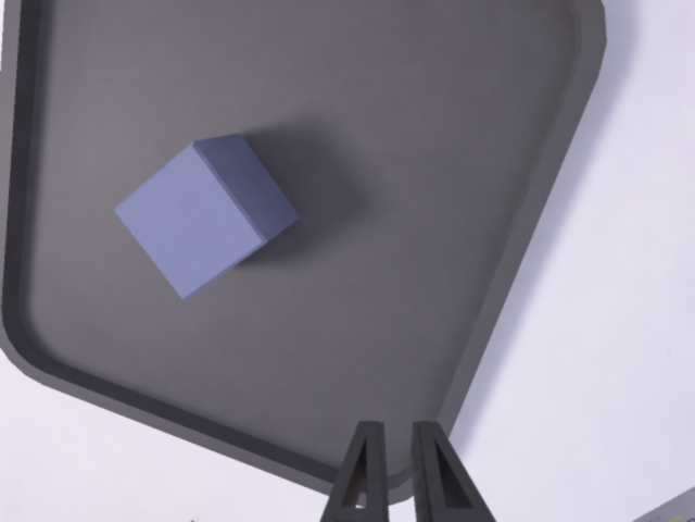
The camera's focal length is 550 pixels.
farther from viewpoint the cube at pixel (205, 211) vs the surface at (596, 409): the surface at (596, 409)
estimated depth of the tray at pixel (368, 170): 23.1cm
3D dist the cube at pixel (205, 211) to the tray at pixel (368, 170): 7.0cm
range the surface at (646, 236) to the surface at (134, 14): 22.8cm
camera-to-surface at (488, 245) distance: 22.9cm
